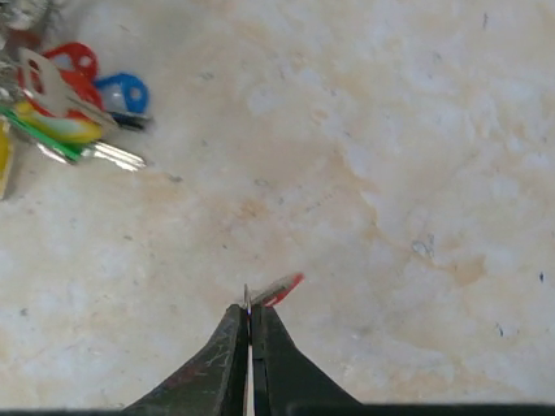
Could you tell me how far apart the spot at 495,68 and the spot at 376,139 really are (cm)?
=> Straight-line distance, the spot at 495,68 to the spot at 376,139: 7.1cm.
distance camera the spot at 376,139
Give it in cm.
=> Looking through the camera, the spot at 376,139 is about 26.0cm away.
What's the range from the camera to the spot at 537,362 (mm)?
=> Measured from the camera, the spot at 537,362 is 254mm away.
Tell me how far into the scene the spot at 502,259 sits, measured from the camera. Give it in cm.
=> From where the picture was taken, the spot at 502,259 is about 25.7cm away.
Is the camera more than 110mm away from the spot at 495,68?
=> Yes
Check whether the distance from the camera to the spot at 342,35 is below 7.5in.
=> No
